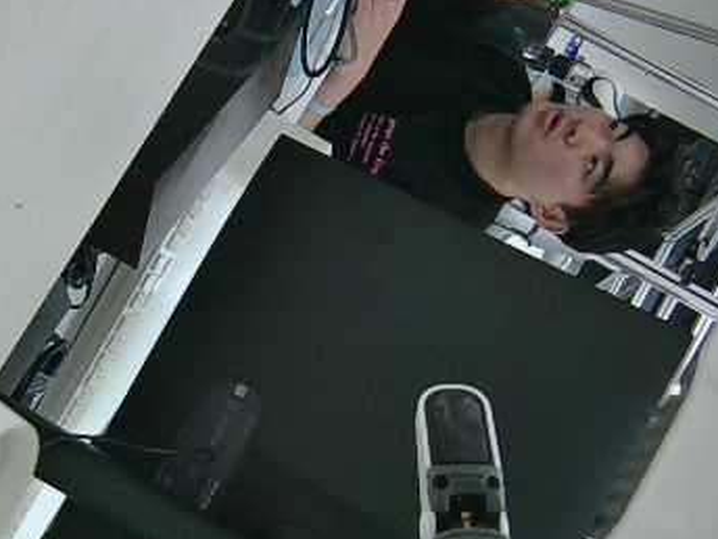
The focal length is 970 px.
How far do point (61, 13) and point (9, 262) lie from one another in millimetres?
116

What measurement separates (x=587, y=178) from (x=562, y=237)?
0.121 metres

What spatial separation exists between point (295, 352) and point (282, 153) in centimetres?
14.5

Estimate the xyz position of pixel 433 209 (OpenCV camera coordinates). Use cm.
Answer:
(5.0, -4.0, 67.6)

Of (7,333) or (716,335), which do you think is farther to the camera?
(7,333)

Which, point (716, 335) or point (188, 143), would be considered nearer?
point (716, 335)

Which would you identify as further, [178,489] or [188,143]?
[178,489]

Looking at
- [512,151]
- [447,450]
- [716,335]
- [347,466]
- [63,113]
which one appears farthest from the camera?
[512,151]

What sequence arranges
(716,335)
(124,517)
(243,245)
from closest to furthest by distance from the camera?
(716,335) → (124,517) → (243,245)

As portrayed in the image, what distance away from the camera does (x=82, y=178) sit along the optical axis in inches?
17.44

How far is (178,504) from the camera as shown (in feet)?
1.818

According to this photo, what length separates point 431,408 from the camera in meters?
0.224

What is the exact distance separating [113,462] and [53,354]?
192 millimetres

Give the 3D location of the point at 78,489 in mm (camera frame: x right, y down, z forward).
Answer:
(-163, 128, 543)

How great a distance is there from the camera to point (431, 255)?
66.7 cm

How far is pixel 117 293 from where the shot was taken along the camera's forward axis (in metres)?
0.812

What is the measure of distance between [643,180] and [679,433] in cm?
131.2

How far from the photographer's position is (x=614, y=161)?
1.339m

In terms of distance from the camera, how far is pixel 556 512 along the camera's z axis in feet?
2.046

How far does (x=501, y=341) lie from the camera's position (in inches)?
25.57

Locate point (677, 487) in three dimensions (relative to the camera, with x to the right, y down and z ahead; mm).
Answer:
(25, 17, 78)

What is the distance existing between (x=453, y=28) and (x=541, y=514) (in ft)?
3.309

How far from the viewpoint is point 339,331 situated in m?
0.656
